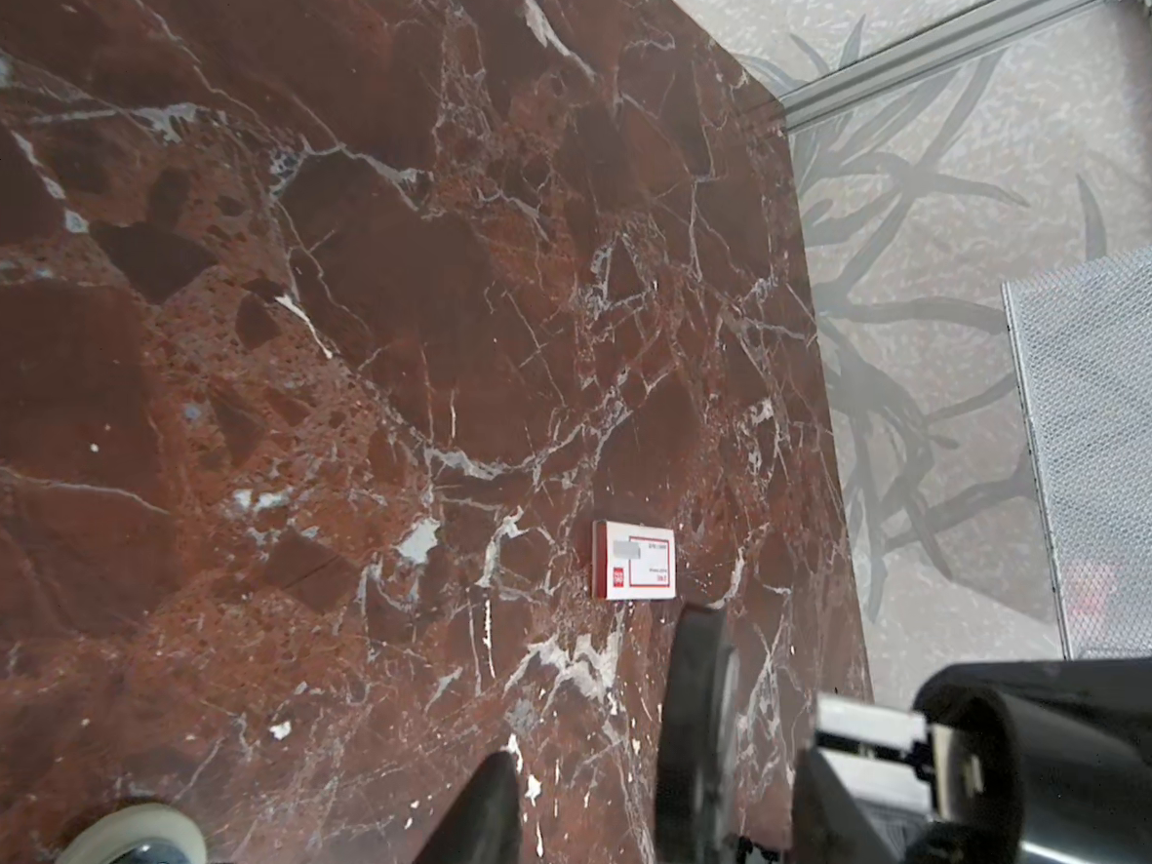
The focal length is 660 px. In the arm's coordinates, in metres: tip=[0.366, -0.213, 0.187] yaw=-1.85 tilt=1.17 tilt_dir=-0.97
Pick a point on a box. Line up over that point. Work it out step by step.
Box: pixel (633, 552)
Where the gripper would land: (647, 794)
Offset right in the image ≈ 0.227 m, after correcting for the viewing angle (in raw pixels, the point is left of the landing spot)
Offset up in the image ≈ 0.068 m
Image right, in the arm's axes = (cos(yaw), sin(yaw)) = (cos(-1.85), sin(-1.85)) = (-0.276, -0.961)
Image up, in the arm's axes = (-sin(yaw), cos(yaw)) = (0.961, -0.276)
Move = offset right × image right + offset up × image up = 0.227 × (-0.276, -0.961) + 0.068 × (0.961, -0.276) = (0.003, -0.237) m
Target = tip + move = (0.366, -0.213) + (0.003, -0.237) = (0.369, -0.450) m
Length of the move = √(0.003² + (-0.237)²) = 0.237 m
Already lined up (within 0.02 m)? 0.237 ≥ 0.02, so no
